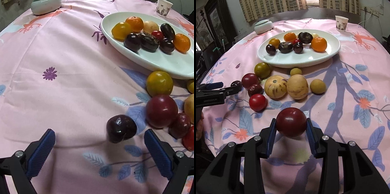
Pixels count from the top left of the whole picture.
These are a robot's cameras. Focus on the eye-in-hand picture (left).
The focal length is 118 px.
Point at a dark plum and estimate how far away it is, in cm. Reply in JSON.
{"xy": [121, 128], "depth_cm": 11.1}
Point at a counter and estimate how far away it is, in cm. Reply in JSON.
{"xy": [41, 100], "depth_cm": 14.9}
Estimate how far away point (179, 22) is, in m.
0.35
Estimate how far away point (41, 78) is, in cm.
16.9
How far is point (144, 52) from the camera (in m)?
0.20
